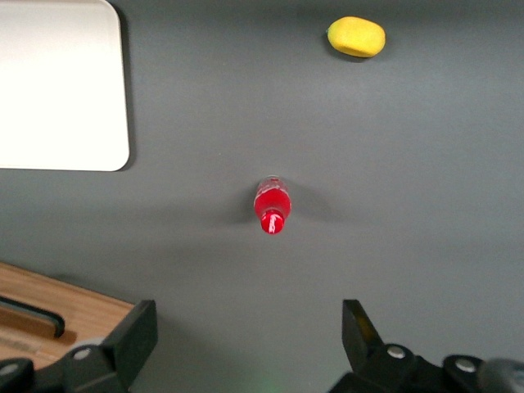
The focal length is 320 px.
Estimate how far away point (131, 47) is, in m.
0.49
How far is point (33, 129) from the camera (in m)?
0.52
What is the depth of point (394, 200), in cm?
54.5
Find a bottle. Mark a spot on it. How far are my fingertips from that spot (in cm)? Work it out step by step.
Where the fingertips would meet: at (245, 305), depth ≈ 15.5 cm
Bottle: at (272, 204), depth ≈ 41.2 cm
Forward = object depth - fingertip depth = 41.2 - 15.5 = 25.7 cm
Right of the fingertips ≈ 1.8 cm
Down from the fingertips ≈ -4.4 cm
Distance = √(forward² + right² + down²) = √(25.7² + 1.8² + (-4.4)²) = 26.1 cm
